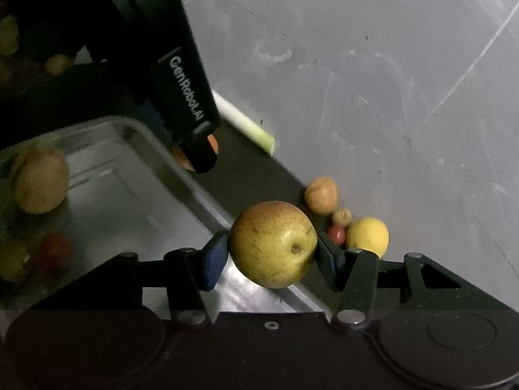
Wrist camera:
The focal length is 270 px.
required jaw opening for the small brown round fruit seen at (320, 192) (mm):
40
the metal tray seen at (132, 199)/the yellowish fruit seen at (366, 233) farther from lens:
yellowish fruit
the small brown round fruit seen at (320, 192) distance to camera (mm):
315
